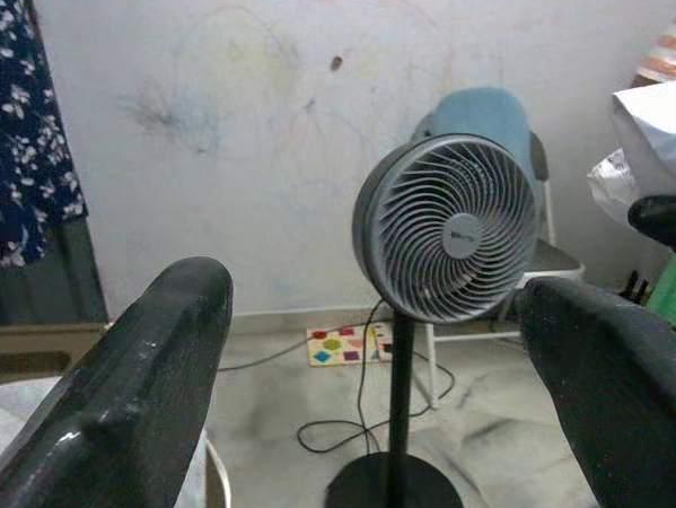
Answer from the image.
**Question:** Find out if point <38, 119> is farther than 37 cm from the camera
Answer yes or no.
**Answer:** Yes

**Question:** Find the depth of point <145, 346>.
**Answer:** About 6.4 cm from the camera.

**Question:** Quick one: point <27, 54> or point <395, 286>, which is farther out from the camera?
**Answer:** Point <27, 54>, it's more distant.

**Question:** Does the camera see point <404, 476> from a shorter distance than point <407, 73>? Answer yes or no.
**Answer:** Yes

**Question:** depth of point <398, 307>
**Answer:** It's about 60.8 cm away.

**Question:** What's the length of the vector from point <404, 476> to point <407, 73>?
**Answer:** Best guess: 101.5 cm.

